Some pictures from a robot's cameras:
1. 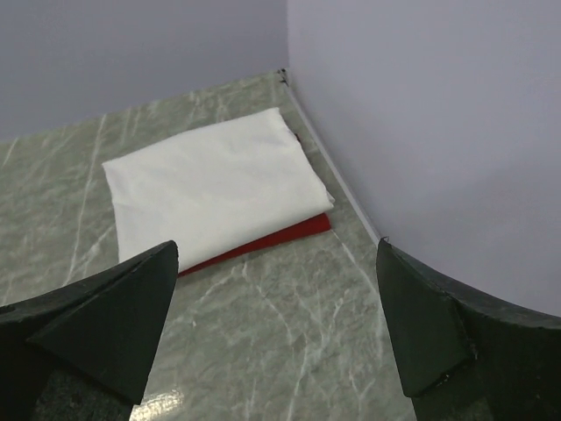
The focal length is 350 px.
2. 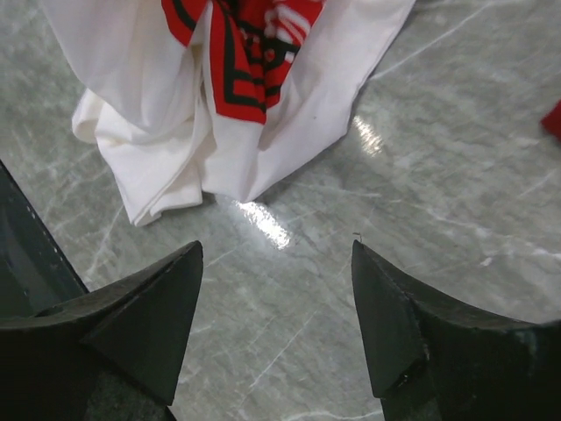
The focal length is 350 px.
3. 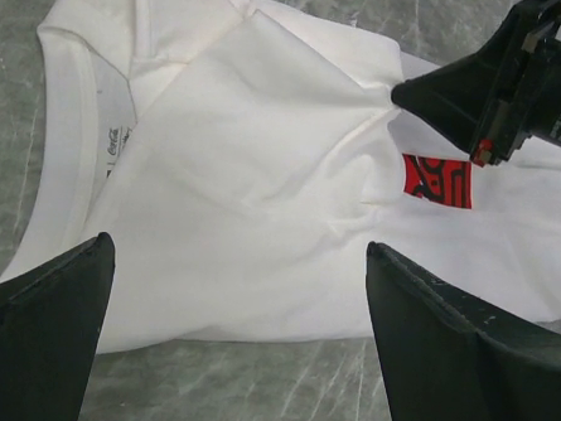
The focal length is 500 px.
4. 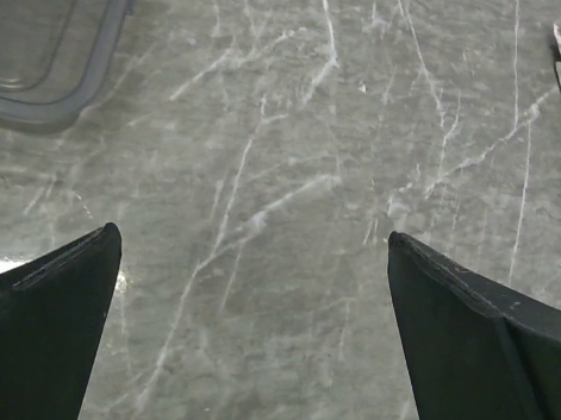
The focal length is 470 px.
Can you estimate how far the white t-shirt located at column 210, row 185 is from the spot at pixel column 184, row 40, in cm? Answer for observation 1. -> 28.0
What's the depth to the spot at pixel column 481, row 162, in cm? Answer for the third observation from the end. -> 23.4
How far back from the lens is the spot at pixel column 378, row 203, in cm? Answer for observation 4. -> 44.0
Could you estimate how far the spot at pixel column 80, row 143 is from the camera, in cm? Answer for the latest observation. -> 36.4
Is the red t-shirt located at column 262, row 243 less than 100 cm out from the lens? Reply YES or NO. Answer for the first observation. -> YES
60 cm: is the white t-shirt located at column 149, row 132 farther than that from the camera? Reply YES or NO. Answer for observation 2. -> NO
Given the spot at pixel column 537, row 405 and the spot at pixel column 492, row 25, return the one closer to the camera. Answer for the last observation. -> spot at pixel column 537, row 405
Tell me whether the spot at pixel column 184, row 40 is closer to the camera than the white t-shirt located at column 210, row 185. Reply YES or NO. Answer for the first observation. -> NO
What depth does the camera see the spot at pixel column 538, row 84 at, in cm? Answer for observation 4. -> 57.1
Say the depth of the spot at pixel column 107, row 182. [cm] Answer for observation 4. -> 36.2
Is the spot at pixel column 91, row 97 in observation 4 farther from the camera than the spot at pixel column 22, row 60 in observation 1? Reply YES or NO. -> NO
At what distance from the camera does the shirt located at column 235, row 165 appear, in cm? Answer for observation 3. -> 35.3
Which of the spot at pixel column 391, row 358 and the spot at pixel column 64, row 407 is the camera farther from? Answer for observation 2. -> spot at pixel column 391, row 358
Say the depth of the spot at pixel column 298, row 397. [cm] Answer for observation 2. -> 26.9
